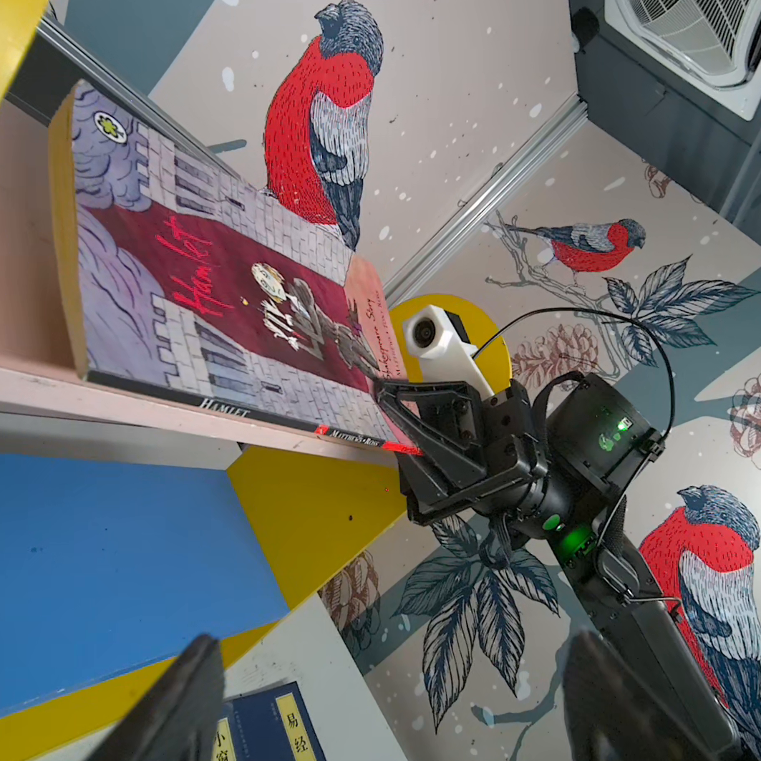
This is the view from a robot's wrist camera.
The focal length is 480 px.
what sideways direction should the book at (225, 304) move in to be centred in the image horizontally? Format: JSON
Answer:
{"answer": "right"}
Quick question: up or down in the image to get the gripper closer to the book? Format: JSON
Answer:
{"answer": "up"}
